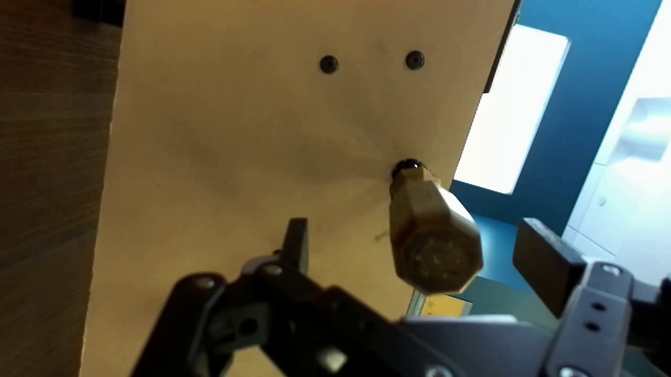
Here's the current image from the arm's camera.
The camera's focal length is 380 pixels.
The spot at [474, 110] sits 294 millimetres from the camera.
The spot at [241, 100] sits 314 millimetres from the camera.
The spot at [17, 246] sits 972 millimetres from the camera.
